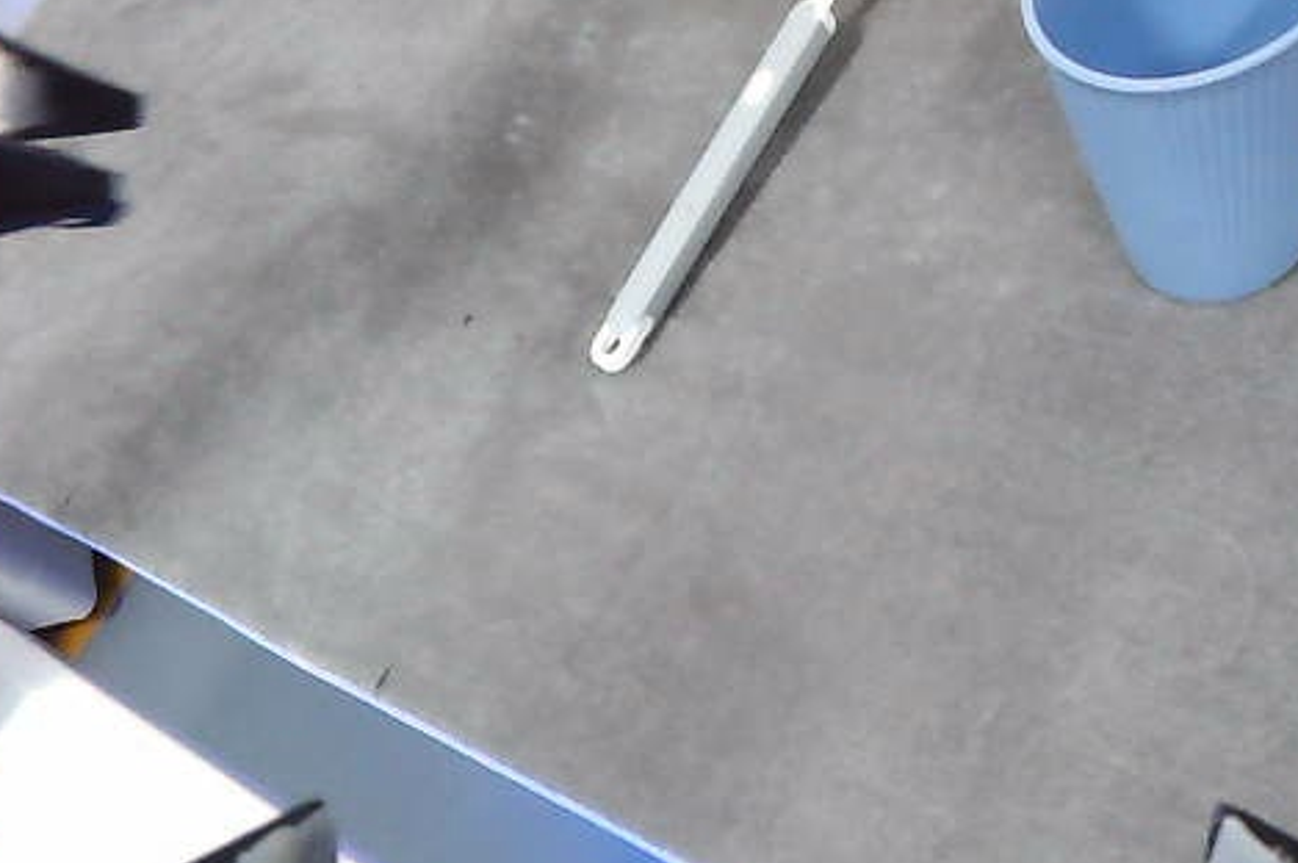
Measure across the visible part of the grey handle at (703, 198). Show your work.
True span ≈ 16.1 cm
Edge pixels: (601, 368), (820, 6)
Span in pixels = √((820 - 601)² + (368 - 6)²) = 423 px
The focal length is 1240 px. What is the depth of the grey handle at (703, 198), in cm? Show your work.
Depth = focal length × true span / span in pixels = 1240 × 16.1 / 423 = 47.2 cm
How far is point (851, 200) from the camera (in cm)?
46.3
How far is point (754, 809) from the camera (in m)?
0.38
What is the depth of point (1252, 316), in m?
0.38
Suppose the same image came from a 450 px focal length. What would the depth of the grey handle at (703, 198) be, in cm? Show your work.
Depth = focal length × true span / span in pixels = 450 × 16.1 / 423 = 17.1 cm
